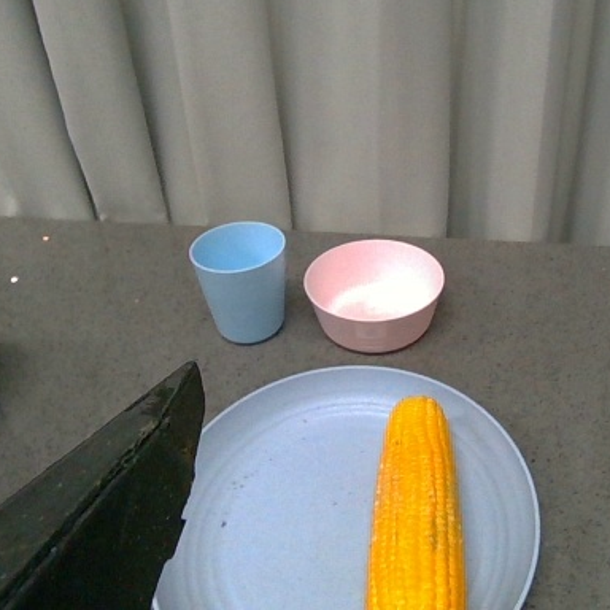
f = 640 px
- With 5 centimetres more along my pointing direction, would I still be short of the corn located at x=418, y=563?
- Yes
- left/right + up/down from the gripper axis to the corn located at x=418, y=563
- Right: 0.1 centimetres, down: 23.0 centimetres
